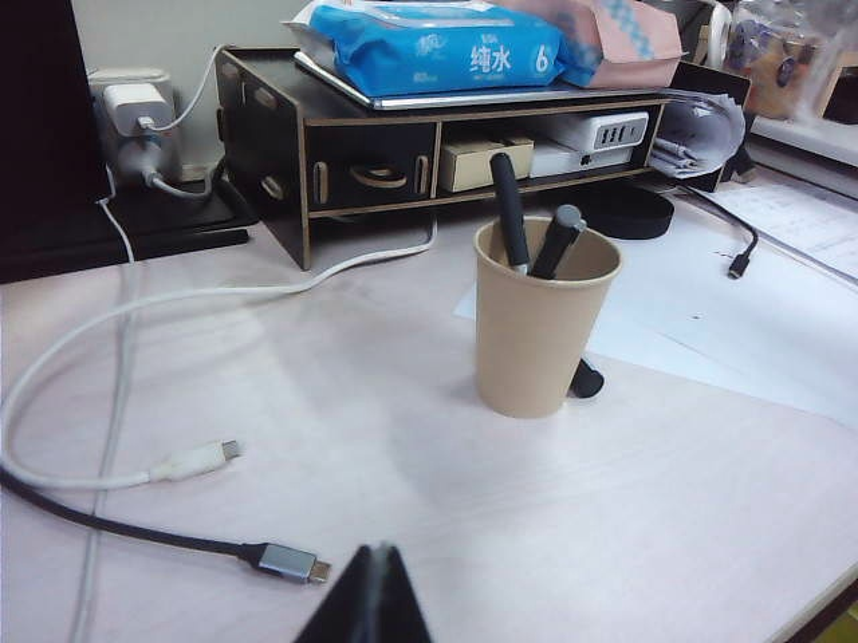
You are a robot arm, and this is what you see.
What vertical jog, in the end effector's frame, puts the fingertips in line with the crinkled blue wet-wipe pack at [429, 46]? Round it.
up by 0.04m
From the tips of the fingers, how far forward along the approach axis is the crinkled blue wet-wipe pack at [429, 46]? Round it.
0.40m
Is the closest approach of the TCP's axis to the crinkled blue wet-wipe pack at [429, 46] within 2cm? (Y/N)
N
